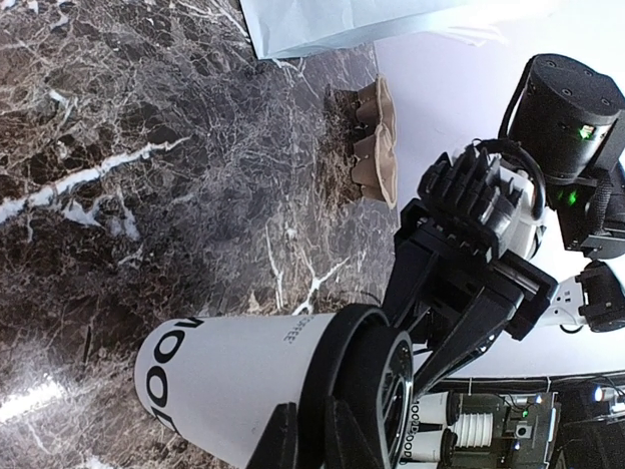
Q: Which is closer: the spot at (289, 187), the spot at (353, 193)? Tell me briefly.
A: The spot at (289, 187), by the look of it.
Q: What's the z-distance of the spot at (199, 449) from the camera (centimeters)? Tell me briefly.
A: Roughly 18.0 cm.
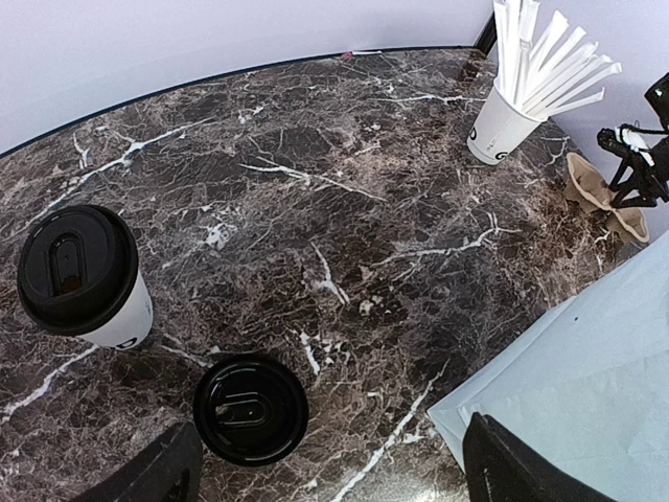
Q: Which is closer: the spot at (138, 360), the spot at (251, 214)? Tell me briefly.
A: The spot at (138, 360), by the look of it.
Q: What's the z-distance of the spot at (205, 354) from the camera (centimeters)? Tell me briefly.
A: Roughly 28.6 cm.
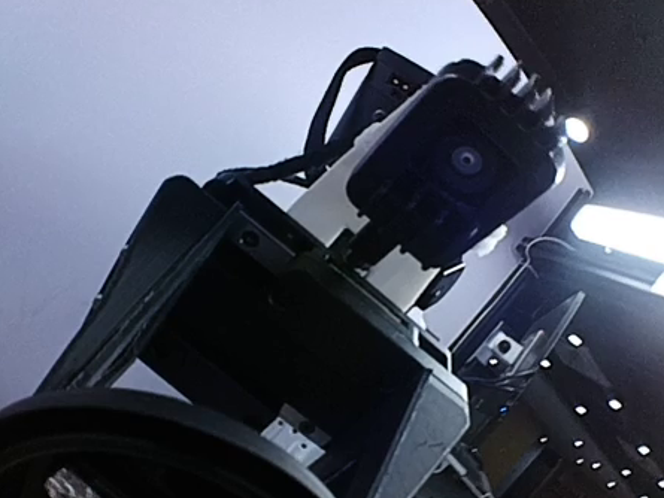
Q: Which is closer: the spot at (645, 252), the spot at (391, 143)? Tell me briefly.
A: The spot at (391, 143), by the look of it.
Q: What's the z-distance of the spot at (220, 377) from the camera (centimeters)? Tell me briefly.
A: Roughly 16.1 cm.
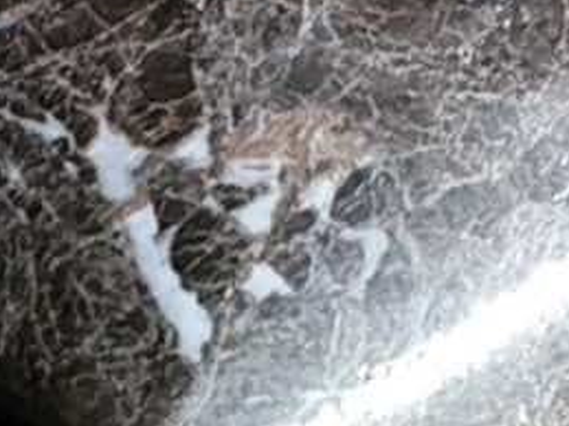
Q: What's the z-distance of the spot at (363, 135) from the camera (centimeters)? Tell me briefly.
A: Roughly 11.3 cm.
